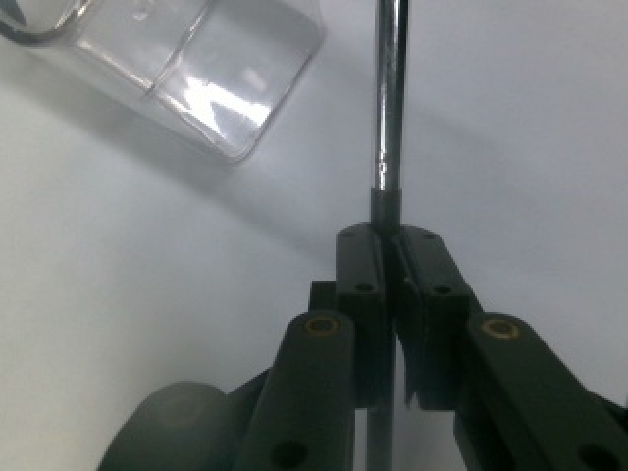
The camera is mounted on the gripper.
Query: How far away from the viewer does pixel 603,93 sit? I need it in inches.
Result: 5.1 in
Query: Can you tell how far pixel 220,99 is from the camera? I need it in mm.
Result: 148 mm
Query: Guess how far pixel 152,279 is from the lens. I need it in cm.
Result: 15.0 cm
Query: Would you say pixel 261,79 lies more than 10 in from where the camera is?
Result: no
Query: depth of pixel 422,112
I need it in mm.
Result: 139 mm
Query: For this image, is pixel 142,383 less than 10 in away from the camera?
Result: yes
